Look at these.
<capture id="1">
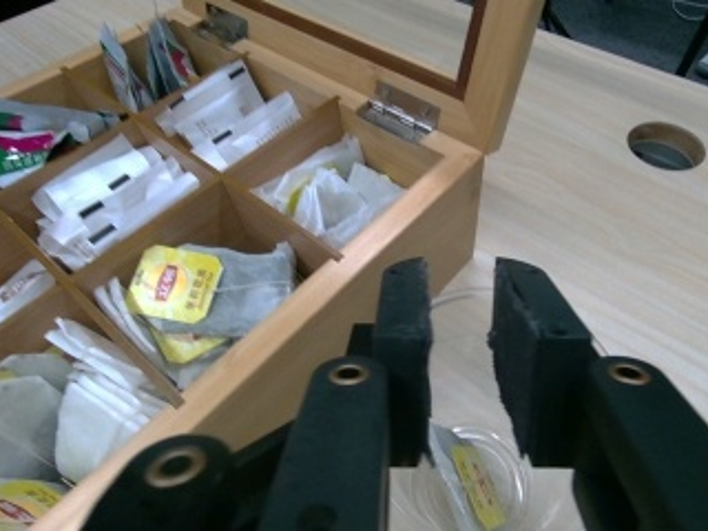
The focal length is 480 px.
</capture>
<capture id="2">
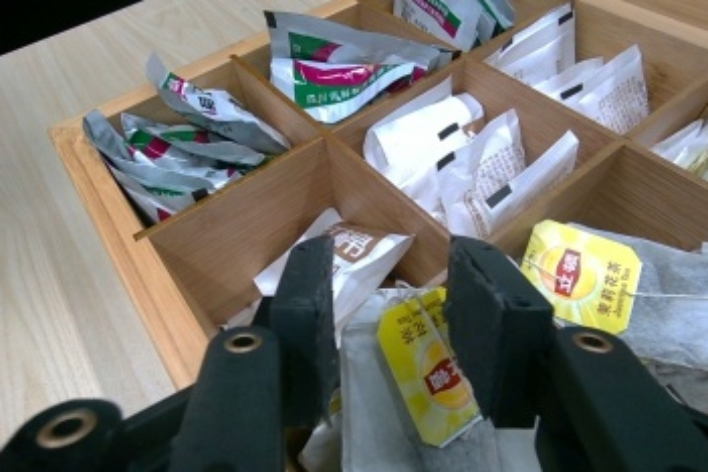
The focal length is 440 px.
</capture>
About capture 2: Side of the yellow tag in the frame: right.
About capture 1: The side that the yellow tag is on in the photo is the left.
